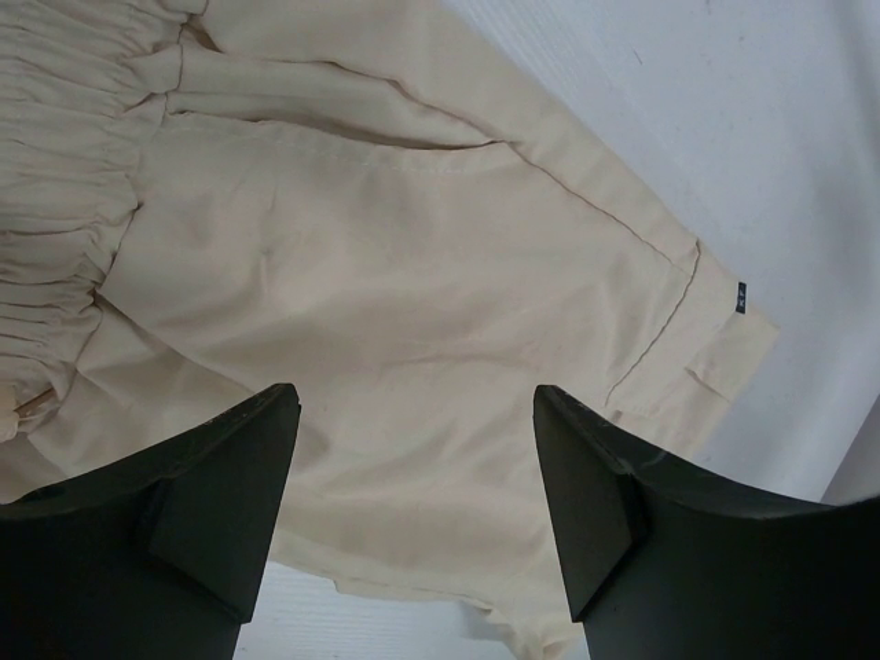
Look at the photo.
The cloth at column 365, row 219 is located 3.1 inches from the end effector's fingertips.
